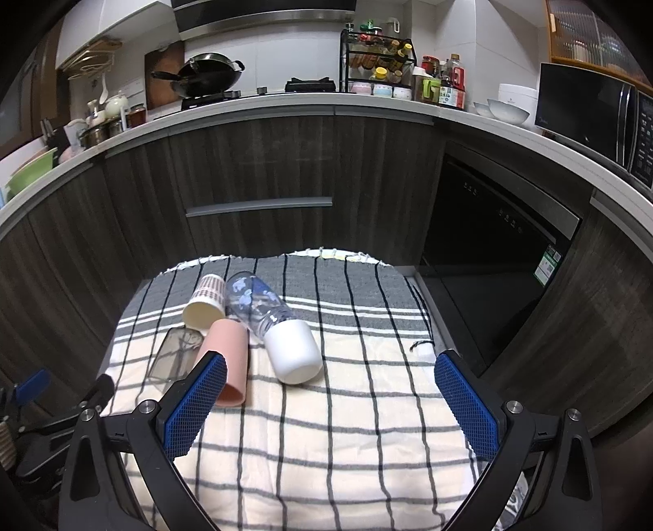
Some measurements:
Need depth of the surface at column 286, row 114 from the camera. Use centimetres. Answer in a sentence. The estimated depth of the surface at column 286, row 114 from the camera is 68.5 cm.
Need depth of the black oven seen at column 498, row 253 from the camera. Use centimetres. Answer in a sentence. The estimated depth of the black oven seen at column 498, row 253 from the camera is 57.1 cm.
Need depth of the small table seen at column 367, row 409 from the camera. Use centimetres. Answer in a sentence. The estimated depth of the small table seen at column 367, row 409 from the camera is 29.6 cm.
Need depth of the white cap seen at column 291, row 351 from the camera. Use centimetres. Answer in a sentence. The estimated depth of the white cap seen at column 291, row 351 from the camera is 29.6 cm.
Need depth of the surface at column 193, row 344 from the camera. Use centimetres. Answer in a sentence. The estimated depth of the surface at column 193, row 344 from the camera is 36.0 cm.
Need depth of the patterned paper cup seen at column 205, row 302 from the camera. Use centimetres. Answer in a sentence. The estimated depth of the patterned paper cup seen at column 205, row 302 from the camera is 34.1 cm.
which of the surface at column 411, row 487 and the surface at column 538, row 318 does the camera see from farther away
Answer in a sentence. Checking the surface at column 411, row 487 against the surface at column 538, row 318, the farther from the camera turns out to be the surface at column 538, row 318.
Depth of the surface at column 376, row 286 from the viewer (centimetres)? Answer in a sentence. The camera depth at the surface at column 376, row 286 is 47.3 cm.
